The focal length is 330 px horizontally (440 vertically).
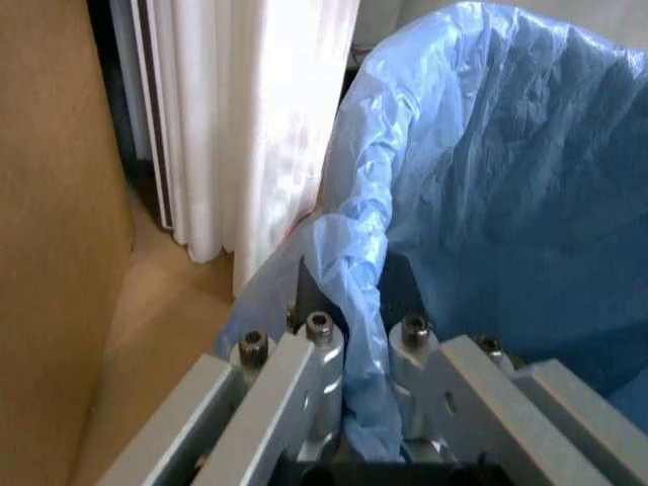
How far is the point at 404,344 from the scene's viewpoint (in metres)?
0.091

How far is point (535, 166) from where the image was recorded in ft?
0.599

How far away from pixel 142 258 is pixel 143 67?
0.694 ft

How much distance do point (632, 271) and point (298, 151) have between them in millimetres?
305

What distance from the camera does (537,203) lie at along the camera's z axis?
19.3 cm

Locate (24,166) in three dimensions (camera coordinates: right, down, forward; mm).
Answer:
(-212, -41, 232)

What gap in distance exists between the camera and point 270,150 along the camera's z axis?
349mm

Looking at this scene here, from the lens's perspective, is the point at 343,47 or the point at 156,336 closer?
the point at 343,47

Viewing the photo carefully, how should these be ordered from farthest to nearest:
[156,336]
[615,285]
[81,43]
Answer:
[156,336] > [81,43] > [615,285]

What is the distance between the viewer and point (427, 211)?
212mm

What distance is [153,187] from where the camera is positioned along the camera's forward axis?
1.724 feet

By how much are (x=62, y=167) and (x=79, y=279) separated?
3.48 inches

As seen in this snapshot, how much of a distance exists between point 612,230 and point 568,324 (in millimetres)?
50

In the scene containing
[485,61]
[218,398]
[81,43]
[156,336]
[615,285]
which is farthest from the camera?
[156,336]

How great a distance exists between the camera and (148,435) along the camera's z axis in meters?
0.064

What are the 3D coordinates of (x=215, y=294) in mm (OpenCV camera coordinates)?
(-153, 55, 472)

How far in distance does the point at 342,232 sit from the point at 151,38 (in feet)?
1.073

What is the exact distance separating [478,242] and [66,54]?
0.342 m

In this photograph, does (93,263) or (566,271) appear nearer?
(566,271)

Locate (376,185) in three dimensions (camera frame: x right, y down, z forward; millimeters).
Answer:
(16, -12, 93)

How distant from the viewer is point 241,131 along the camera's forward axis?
34.2cm

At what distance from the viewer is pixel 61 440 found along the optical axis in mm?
304

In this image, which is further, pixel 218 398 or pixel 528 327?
pixel 528 327
